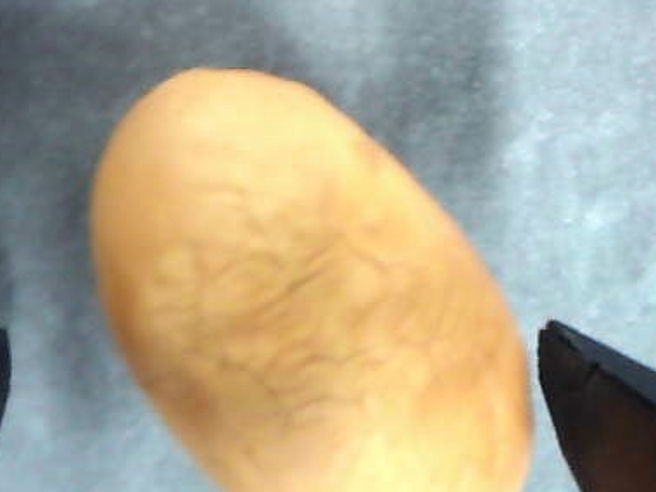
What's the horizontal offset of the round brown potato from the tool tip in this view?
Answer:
right: 0.4 cm
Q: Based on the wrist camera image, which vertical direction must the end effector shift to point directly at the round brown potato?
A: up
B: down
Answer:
A
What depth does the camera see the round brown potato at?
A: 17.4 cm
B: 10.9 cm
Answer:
B
